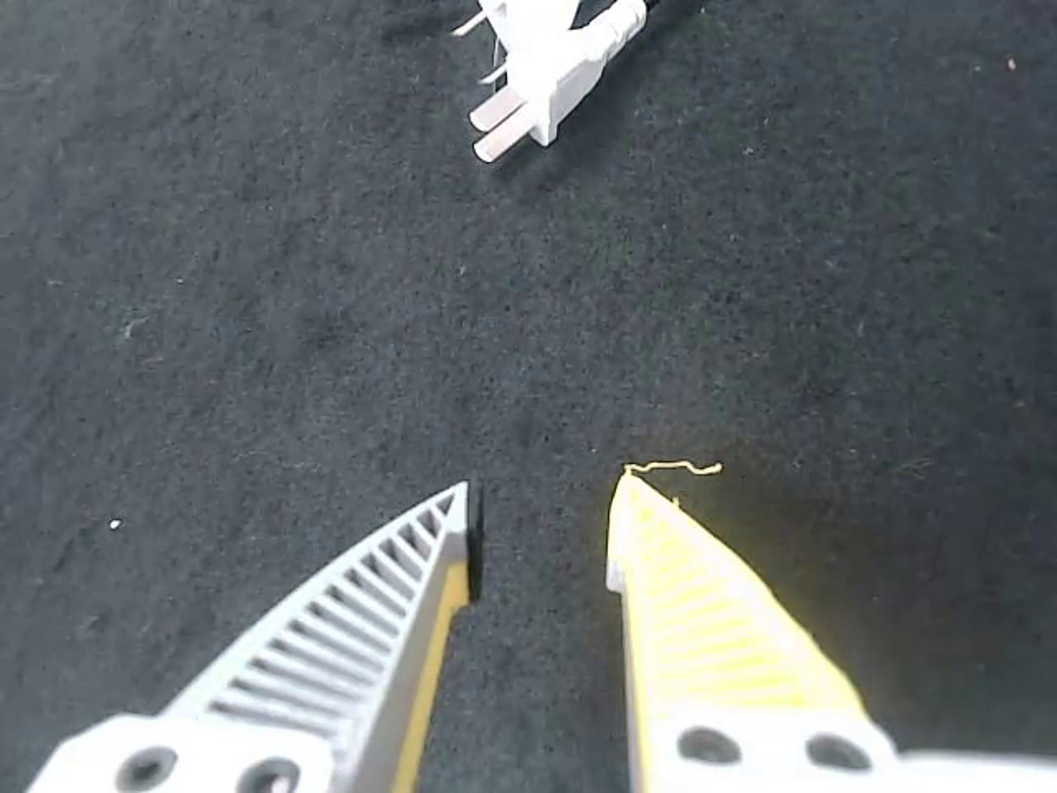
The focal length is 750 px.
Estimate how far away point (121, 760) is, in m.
0.07
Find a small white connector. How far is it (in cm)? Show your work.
Location: (552, 70)
Edge pixels: (518, 45), (583, 96)
Size in pixels = sqrt((583 - 518)**2 + (96 - 45)**2) = 83 px
Physical size ~ 2.0 cm
Depth = focal length * physical size / size in pixels = 750 * 2.0 / 83 = 18.1 cm
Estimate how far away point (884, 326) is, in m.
0.15
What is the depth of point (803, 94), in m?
0.17
